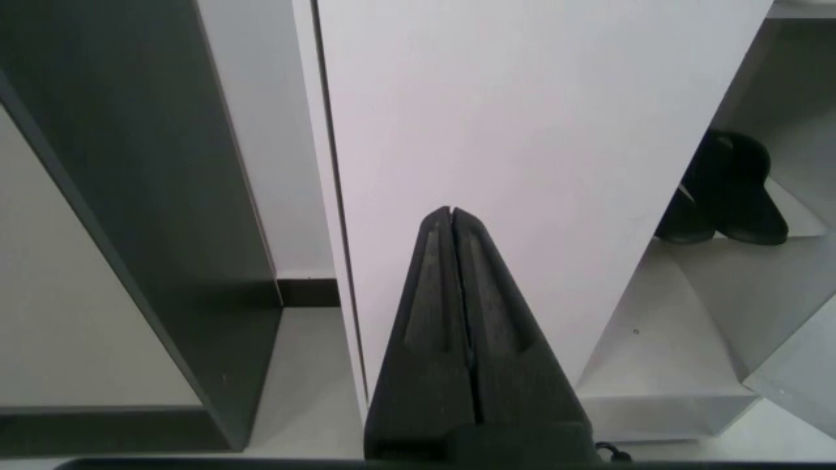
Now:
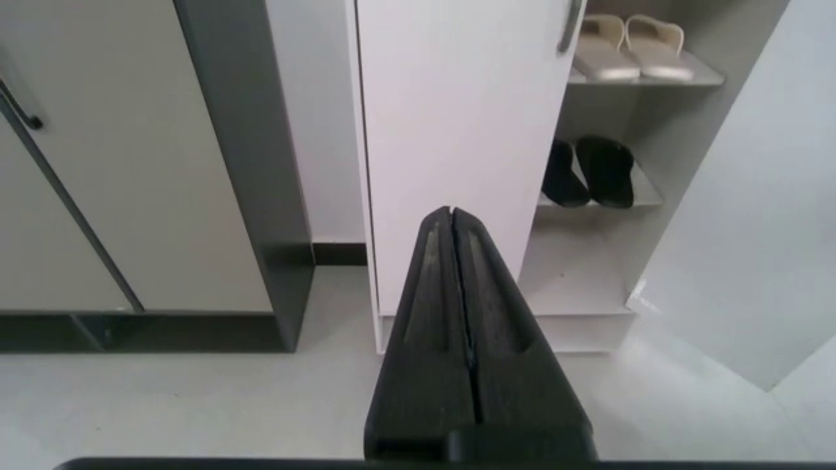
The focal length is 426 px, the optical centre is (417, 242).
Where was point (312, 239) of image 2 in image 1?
[277, 275]
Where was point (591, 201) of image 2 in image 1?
[716, 234]
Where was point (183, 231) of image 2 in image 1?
[23, 299]
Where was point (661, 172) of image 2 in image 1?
[821, 185]
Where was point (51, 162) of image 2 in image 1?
out of view
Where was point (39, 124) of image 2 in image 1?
out of view
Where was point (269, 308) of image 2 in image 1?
[200, 399]
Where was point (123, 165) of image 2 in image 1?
out of view
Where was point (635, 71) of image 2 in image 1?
out of view
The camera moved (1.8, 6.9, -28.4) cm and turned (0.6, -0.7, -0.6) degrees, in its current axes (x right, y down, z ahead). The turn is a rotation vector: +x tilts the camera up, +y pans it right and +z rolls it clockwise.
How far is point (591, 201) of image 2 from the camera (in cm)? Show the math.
Same point in image 1: (716, 234)
Lens distortion: small
With the camera's turn undone = (716, 234) rotated by (-0.6, 0.7, 0.6) degrees = (724, 242)
Parallax in x = 724 - 591 = 133 px
Pixels from centre = 724 - 417 = 307 px
Depth = (focal length × move right - pixels from centre × move ahead) / parallax = (426 × 1.8 - 307 × (-28.4)) / 133 = (766.8 - (-8718.8)) / 133 = 9485.6 / 133 = 71.3 cm
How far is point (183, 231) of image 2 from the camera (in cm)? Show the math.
Same point in image 1: (23, 299)
Lens distortion: small
With the camera's turn undone = (23, 299) rotated by (-0.6, 0.7, 0.6) degrees = (31, 299)
Parallax in x = 31 - 183 = -152 px
Pixels from centre = 31 - 417 = -386 px
Depth = (focal length × move right - pixels from centre × move ahead) / parallax = (426 × 1.8 - (-386) × (-28.4)) / (-152) = (766.8 - 10962.4) / (-152) = -10195.6 / (-152) = 67.1 cm
